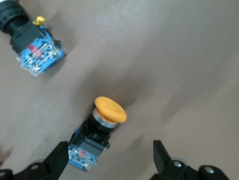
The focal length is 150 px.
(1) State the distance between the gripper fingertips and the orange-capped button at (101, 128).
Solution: roughly 30 millimetres
